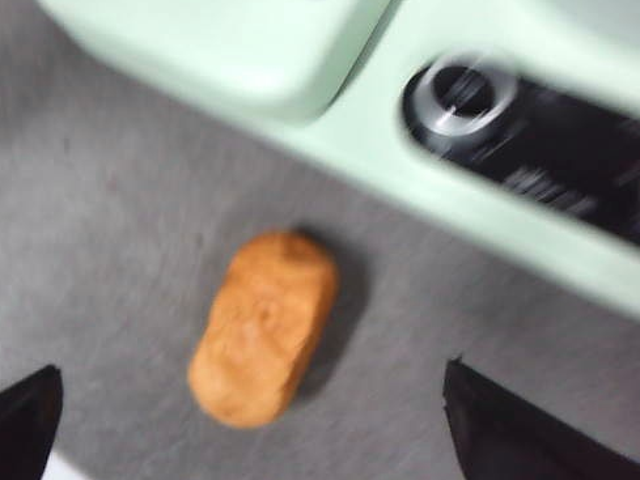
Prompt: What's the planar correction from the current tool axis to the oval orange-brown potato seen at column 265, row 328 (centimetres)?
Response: right: 0.5 and down: 5.6

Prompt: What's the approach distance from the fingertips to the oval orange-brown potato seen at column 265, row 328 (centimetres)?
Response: 12.1

